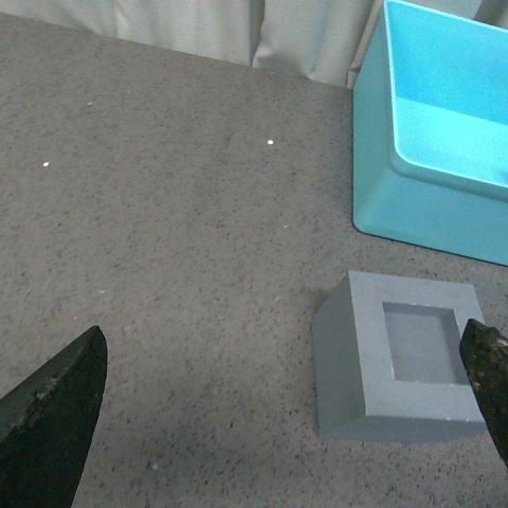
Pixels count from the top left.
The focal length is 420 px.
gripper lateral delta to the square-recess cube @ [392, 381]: Right by 7.7 centimeters.
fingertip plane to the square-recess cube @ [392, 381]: 9.2 centimeters.
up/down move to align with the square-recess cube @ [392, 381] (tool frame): Down by 11.1 centimeters.
